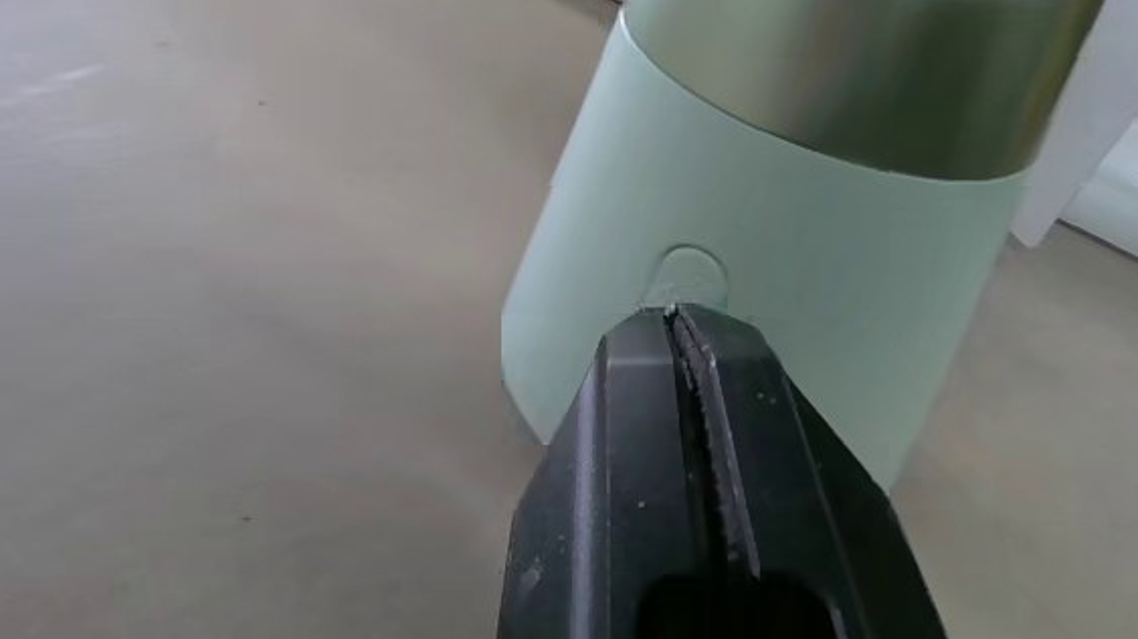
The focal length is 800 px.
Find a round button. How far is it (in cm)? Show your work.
Pixel: (686, 276)
Opposite edges: (653, 276), (725, 279)
Size in pixels = sqrt((725 - 653)**2 + (279 - 276)**2) = 72 px
Physical size ~ 1.0 cm
Distance from the camera = focal length * physical size / size in pixels = 800 * 1.0 / 72 = 11.1 cm
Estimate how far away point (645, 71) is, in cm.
10.7
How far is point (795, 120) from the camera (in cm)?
9.7
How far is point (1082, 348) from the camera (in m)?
0.200
